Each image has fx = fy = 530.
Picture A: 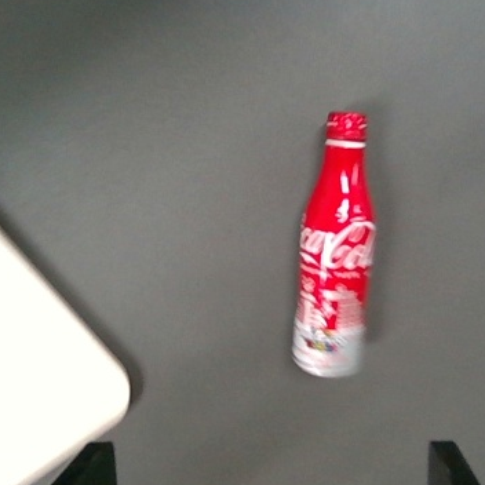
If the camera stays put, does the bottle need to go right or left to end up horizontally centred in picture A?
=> left
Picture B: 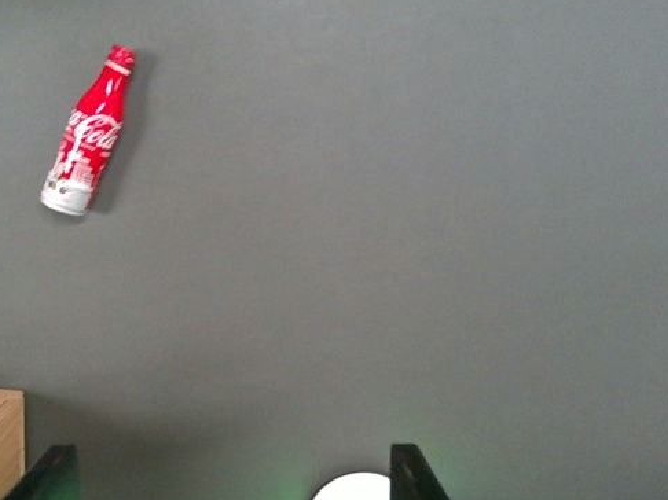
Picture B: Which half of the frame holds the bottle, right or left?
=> left
